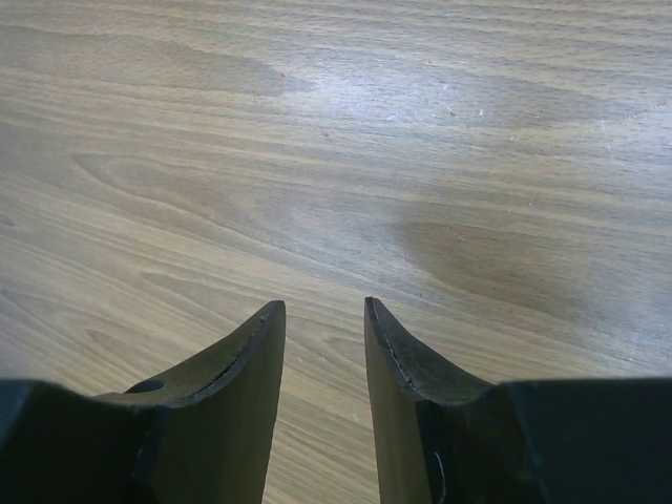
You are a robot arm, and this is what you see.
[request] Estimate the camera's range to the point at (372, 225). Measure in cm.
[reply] 20.0cm or so.
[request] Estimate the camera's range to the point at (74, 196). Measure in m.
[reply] That's 0.294m.
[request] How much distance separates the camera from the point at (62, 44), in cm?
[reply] It's 26.3cm away.
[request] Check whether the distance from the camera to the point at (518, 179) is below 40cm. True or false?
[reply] true
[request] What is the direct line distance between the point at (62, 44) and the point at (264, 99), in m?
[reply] Approximately 0.160m.
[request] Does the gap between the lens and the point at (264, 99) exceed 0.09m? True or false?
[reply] true
